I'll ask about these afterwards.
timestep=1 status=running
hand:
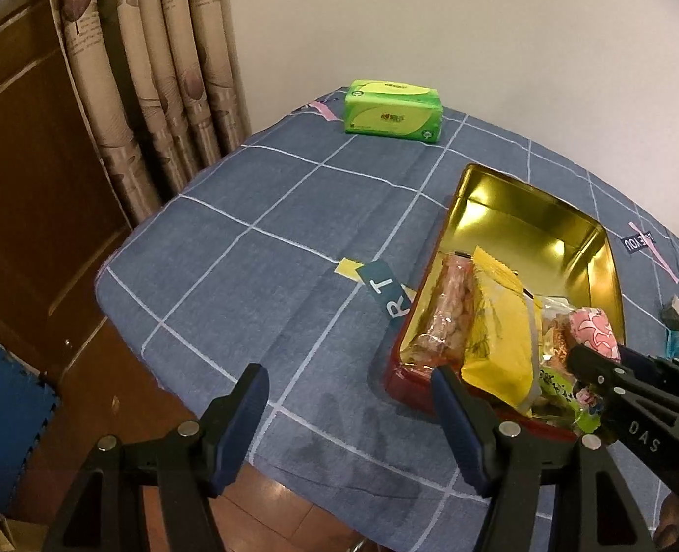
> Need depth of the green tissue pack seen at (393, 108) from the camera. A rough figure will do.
35cm
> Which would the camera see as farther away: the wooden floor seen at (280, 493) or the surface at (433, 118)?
the wooden floor seen at (280, 493)
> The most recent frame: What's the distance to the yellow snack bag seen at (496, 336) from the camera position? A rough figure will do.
14cm
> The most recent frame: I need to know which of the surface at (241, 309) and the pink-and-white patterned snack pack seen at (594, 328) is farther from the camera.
the surface at (241, 309)
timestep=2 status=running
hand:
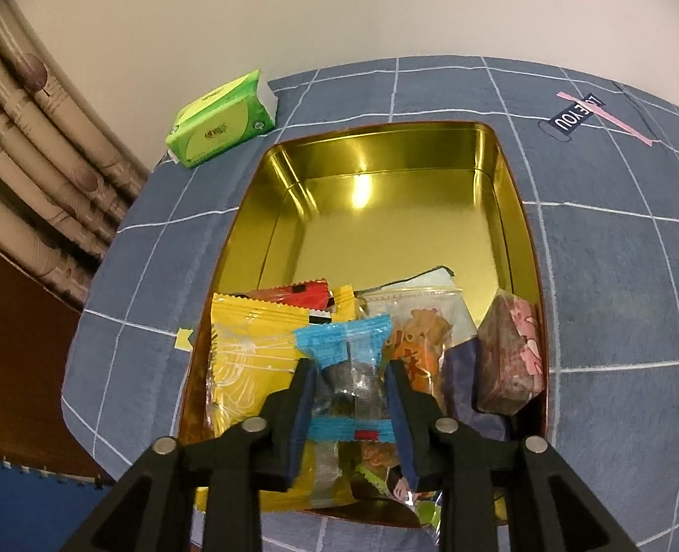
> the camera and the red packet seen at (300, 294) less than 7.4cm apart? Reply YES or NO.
NO
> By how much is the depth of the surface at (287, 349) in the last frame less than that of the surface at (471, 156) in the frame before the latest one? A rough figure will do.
24cm
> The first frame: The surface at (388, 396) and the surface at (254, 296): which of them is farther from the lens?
the surface at (254, 296)
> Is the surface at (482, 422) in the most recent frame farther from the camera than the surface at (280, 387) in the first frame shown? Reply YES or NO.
NO
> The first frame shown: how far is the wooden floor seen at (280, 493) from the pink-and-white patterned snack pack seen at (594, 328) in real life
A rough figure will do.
67cm
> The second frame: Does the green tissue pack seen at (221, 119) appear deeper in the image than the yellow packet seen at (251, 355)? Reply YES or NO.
YES
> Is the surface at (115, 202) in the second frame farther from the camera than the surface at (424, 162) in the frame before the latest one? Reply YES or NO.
YES
